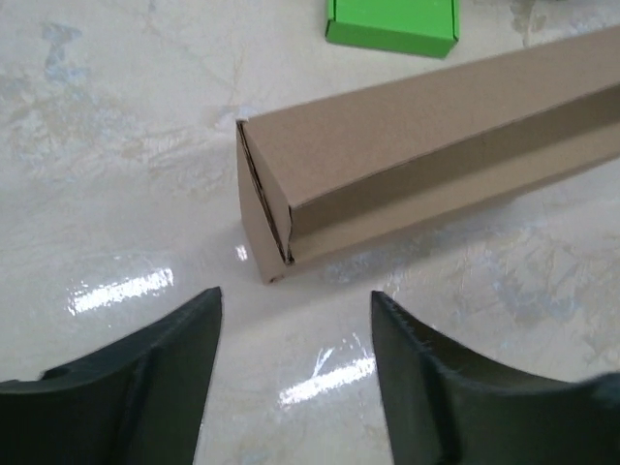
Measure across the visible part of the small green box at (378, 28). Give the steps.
Real size ≈ 12.9 cm
Edge pixels: (326, 28), (458, 28)
Apparent size = 458 - 326 = 132 px
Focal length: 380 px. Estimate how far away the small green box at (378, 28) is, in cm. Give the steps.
Distance from the camera = focal length * real size / apparent size = 380 * 12.9 / 132 = 37.1 cm
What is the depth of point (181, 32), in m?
0.342
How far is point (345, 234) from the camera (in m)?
0.147
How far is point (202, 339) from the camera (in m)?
0.122
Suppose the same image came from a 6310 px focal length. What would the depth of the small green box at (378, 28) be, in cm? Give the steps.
Distance from the camera = focal length * real size / apparent size = 6310 * 12.9 / 132 = 616.7 cm
